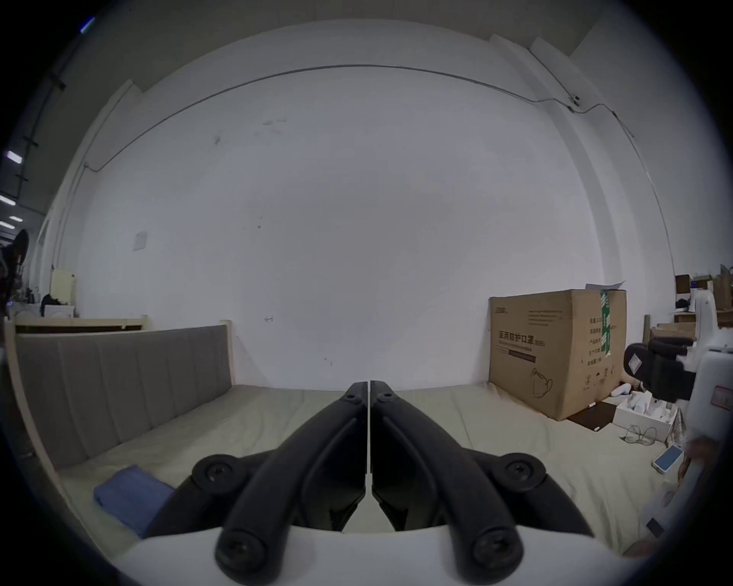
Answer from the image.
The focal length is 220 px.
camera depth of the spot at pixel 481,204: 47 in
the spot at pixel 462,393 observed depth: 37 in
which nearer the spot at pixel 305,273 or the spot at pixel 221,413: the spot at pixel 221,413
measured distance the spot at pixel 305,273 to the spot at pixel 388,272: 17 in
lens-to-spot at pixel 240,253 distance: 45 in
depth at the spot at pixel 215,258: 44 in
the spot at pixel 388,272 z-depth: 45 in
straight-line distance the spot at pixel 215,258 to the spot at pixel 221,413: 36 in
